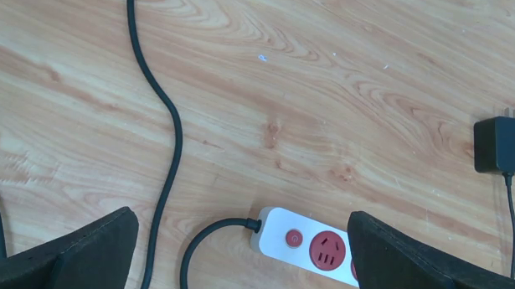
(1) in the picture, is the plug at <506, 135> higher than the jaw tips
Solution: Yes.
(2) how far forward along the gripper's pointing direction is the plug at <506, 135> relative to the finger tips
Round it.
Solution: The approach-axis offset between the TCP and the plug at <506, 135> is 21 cm.
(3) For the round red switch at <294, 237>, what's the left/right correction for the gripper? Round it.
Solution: The side offset from the fingertips to the round red switch at <294, 237> works out to 4 cm to the right.
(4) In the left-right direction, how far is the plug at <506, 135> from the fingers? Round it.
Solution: In the left-right direction, the plug at <506, 135> is displaced from the claw by 29 cm to the right.
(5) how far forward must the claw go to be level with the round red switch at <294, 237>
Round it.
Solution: The axial distance from the jaws to the round red switch at <294, 237> is 8 cm.
